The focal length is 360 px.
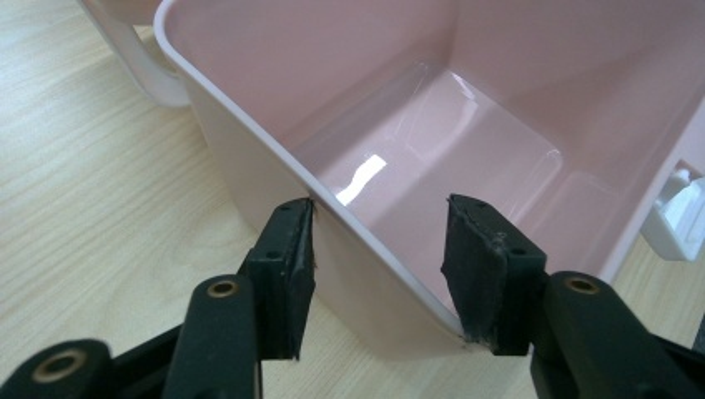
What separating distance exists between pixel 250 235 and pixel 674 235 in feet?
0.65

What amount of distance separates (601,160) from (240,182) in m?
0.23

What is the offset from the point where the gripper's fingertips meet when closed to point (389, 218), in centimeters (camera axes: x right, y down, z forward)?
(1.4, 0.6, 11.9)

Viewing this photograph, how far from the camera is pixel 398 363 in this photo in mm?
194

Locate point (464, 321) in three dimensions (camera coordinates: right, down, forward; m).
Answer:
(0.027, 0.029, 0.085)

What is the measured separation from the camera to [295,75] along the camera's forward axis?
0.681 ft

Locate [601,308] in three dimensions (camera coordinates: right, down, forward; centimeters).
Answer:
(4.1, 1.8, 5.9)

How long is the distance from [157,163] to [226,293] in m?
0.20

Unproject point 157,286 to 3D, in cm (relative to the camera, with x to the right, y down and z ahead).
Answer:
(-10.8, 4.9, 20.0)

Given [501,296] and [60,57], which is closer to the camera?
[501,296]

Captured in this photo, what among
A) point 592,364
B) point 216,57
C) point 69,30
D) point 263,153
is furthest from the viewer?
point 69,30

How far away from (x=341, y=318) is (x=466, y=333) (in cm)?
12.8

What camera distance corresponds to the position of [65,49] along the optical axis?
10.67 inches

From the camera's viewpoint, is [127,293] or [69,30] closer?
[127,293]

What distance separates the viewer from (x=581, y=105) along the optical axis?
0.24 metres

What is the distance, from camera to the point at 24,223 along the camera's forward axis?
207mm

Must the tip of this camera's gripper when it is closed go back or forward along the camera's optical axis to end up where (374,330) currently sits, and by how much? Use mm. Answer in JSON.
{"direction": "forward", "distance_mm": 43}

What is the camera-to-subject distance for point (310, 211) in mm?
95

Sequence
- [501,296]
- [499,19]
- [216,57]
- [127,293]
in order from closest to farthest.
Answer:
[501,296] < [216,57] < [127,293] < [499,19]

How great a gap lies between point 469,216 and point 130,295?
0.19 m

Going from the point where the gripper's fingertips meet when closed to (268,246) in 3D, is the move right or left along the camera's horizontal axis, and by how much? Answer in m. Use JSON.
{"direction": "left", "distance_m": 0.028}

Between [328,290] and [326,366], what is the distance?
4.8 centimetres

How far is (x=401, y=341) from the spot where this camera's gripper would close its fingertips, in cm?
4.6

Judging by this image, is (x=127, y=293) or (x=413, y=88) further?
(x=413, y=88)

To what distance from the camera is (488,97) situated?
0.29m

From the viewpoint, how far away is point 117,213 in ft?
0.71

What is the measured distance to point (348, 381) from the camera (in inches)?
7.41
